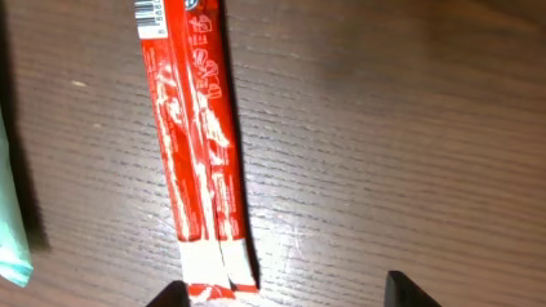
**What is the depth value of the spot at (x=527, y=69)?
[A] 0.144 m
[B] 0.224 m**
[A]

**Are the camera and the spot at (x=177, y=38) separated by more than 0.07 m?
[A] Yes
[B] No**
[A]

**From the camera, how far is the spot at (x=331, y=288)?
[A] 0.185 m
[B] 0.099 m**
[A]

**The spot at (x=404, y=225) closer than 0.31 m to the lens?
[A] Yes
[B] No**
[A]

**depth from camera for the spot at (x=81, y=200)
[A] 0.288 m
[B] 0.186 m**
[B]

